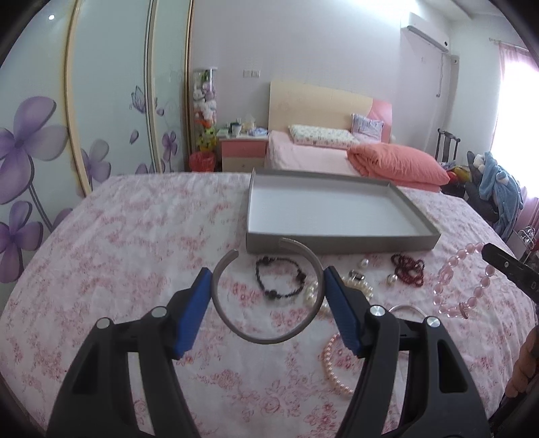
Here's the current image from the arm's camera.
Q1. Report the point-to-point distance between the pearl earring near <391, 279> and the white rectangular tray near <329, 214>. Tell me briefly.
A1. ~6.3 inches

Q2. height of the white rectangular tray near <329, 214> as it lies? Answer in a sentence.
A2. It stands 1.4 inches high.

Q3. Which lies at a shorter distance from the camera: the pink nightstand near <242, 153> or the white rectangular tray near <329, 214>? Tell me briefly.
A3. The white rectangular tray, I think.

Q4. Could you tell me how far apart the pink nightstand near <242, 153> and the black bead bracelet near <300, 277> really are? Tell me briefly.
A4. ~73.3 inches

